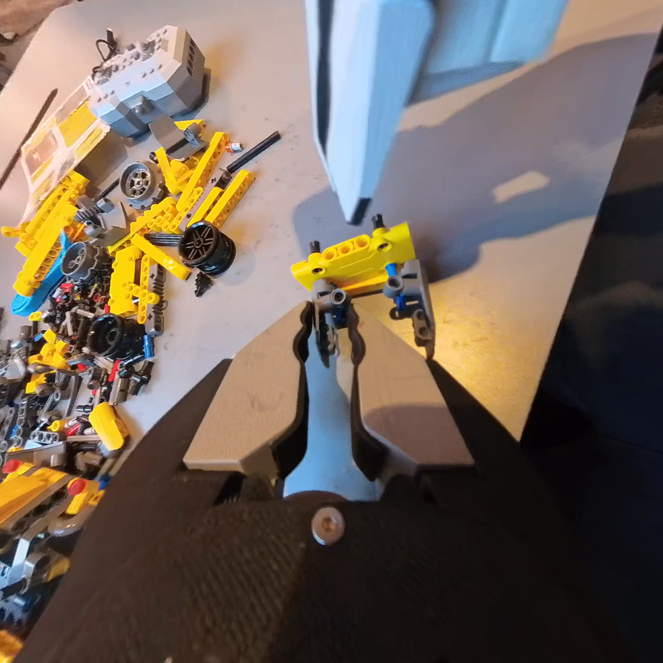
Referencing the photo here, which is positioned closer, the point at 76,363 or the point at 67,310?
the point at 76,363

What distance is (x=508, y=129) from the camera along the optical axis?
5.91 inches

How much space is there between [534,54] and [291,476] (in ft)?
0.595

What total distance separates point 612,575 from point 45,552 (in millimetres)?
315

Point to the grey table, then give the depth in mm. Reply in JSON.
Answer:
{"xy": [269, 89], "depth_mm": 222}

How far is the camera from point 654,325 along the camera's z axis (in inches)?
7.24

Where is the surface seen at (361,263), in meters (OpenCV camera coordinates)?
(0.014, -0.032, 0.132)

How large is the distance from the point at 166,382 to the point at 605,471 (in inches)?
11.86

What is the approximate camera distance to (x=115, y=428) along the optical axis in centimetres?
18.2

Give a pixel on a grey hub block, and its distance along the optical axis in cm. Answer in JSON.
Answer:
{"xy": [143, 82], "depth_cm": 22.4}

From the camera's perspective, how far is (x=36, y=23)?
237.1 centimetres

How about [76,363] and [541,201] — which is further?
[76,363]

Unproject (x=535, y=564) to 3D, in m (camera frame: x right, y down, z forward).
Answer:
(0.035, 0.040, 0.048)

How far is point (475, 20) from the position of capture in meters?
0.067

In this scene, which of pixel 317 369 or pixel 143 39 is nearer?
pixel 317 369

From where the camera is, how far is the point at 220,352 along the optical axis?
0.585ft

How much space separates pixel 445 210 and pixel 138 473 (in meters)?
0.169

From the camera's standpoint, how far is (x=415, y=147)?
16.7cm

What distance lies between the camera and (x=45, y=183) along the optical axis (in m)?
0.301
